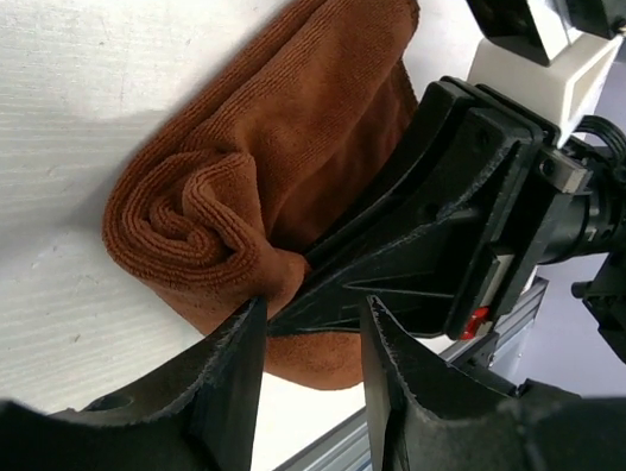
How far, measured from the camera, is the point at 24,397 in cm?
17.8

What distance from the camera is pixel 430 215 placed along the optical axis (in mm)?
174

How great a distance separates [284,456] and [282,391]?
67mm

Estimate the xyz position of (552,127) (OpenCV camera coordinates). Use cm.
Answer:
(8.9, -4.0, 16.4)

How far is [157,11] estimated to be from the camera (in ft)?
0.515

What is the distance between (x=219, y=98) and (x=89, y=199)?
6.0cm

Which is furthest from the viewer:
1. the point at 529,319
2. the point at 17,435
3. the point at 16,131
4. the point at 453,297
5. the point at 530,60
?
the point at 529,319

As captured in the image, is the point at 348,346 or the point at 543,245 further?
the point at 348,346

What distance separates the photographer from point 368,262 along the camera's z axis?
181 millimetres

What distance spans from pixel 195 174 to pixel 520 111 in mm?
125

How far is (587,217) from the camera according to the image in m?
0.195

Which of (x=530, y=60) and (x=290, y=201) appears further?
(x=290, y=201)

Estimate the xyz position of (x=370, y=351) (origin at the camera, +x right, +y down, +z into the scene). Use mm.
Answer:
(13, 27, 108)

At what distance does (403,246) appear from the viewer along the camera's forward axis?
0.587 ft

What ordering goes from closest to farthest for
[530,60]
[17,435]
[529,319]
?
[17,435] → [530,60] → [529,319]

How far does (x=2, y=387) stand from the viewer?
171mm

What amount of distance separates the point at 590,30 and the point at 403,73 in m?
0.101

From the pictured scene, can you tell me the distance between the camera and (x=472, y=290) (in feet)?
0.614

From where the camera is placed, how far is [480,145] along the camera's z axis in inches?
6.41

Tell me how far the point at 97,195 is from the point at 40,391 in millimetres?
80

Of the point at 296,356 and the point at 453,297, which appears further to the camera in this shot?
the point at 296,356

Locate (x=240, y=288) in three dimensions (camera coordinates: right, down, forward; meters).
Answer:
(-0.023, 0.017, 0.151)

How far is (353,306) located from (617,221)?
5.07 inches
